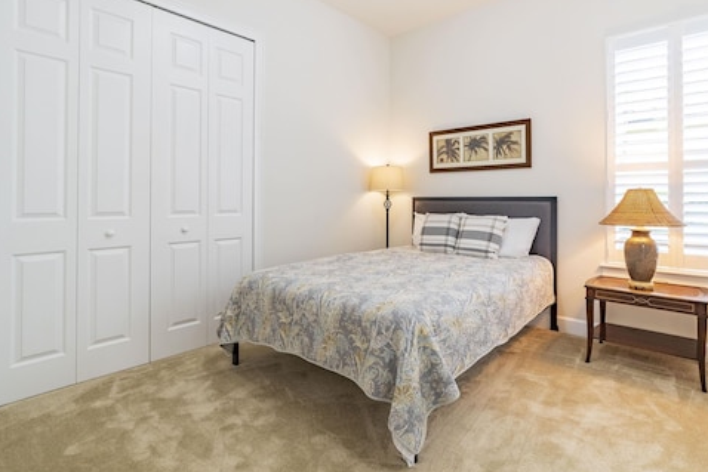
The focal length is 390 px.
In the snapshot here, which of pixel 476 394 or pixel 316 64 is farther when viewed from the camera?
pixel 316 64

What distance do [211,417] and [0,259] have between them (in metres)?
1.36

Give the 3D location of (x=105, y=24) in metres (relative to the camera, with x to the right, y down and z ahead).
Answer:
(-1.46, -1.28, 2.45)

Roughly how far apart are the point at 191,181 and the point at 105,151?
53cm

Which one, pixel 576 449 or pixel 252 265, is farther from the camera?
pixel 252 265

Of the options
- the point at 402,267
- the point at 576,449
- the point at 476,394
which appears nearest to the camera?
the point at 576,449

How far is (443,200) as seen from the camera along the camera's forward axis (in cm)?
378

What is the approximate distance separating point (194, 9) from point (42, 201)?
1582 millimetres

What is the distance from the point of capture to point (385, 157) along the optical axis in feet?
14.1

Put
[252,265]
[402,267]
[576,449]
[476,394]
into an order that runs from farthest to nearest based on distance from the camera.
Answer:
[252,265] → [402,267] → [476,394] → [576,449]

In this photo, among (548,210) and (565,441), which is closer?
(565,441)

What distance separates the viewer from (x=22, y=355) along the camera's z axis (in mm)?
2331

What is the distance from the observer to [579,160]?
2.89 m

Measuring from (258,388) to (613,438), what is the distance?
1802 millimetres

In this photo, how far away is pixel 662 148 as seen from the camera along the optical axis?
246cm

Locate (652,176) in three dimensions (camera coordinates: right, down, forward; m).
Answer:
(2.10, -0.42, 2.52)

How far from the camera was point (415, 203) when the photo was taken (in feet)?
13.3

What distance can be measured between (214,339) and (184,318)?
29 cm

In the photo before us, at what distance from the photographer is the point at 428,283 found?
210 centimetres

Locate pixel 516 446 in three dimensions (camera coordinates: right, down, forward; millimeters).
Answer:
(708, 902, 1678)

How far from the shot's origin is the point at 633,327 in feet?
8.51

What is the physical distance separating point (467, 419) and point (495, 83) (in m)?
2.83

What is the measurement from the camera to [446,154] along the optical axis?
378 centimetres
